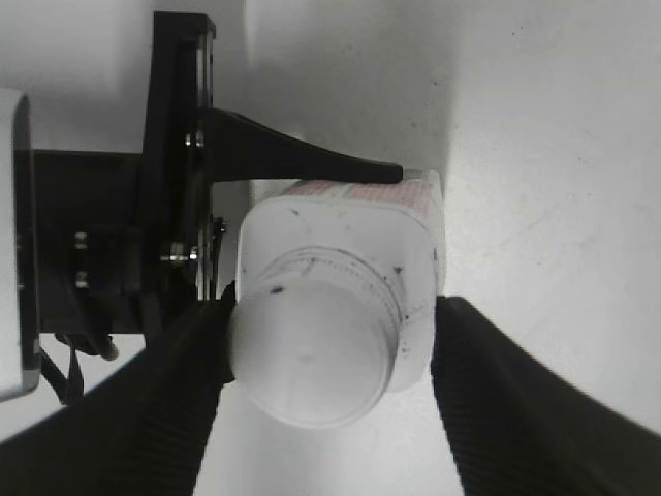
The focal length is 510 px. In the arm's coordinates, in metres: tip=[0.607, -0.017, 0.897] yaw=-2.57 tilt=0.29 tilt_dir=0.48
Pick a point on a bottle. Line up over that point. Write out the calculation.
Bottle: at (341, 268)
Where the gripper would land: (328, 335)
Gap right in the image: about 0.002 m
Gap up in the image: about 0.018 m
Image right, in the arm's axes = (cos(yaw), sin(yaw)) = (cos(-2.57), sin(-2.57)) = (-0.841, -0.541)
Image up, in the arm's axes = (-sin(yaw), cos(yaw)) = (0.541, -0.841)
Move = gap right * image right + gap up * image up = 0.002 * (-0.841, -0.541) + 0.018 * (0.541, -0.841) = (0.008, -0.016) m
Target = tip + move = (0.607, -0.017) + (0.008, -0.016) = (0.615, -0.033) m
Distance to move = sqrt(0.008^2 + (-0.016)^2) = 0.018 m
Lined up before moving (within 0.02 m)? 0.018 < 0.02, so yes
